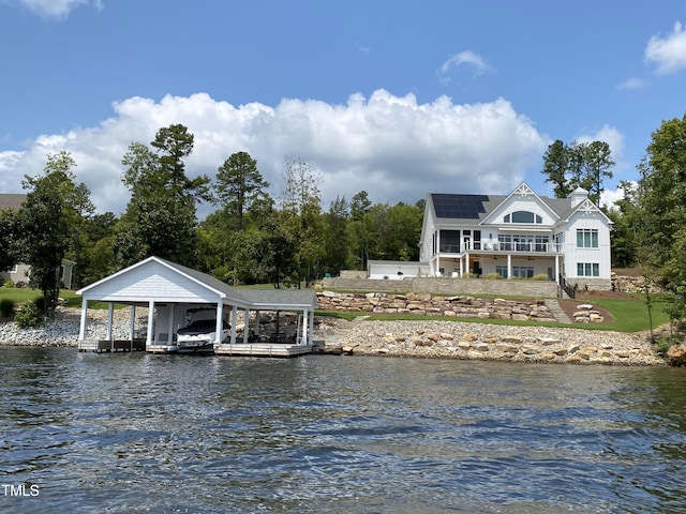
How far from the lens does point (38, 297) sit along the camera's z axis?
4153 centimetres

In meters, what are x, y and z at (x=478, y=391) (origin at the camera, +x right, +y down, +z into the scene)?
(4.42, 4.39, 18.22)

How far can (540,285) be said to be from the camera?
159 ft

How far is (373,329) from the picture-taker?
121 feet

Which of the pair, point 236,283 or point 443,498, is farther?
point 236,283

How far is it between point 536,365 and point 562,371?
2716 millimetres

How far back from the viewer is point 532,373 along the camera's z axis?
24.9 meters

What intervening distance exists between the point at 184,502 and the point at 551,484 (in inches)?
213

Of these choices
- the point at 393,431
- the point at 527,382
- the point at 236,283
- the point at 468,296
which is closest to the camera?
the point at 393,431

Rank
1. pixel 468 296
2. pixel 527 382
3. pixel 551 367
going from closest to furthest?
pixel 527 382
pixel 551 367
pixel 468 296

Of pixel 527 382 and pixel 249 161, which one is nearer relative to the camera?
pixel 527 382

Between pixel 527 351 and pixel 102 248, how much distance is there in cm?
4804

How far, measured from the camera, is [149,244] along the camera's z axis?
135 feet

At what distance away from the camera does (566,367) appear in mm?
28156

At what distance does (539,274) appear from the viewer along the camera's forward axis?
175 ft

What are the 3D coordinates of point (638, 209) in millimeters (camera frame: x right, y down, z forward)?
(32340, -5224, 61188)

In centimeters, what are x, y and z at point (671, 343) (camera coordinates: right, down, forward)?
(1845, 485, 3138)

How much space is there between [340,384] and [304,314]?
48.4 ft

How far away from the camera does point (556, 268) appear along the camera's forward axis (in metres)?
54.0

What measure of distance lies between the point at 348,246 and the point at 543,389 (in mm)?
58219

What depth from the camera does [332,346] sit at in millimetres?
33500

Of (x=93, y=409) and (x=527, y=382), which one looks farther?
(x=527, y=382)

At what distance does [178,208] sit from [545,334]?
2925cm
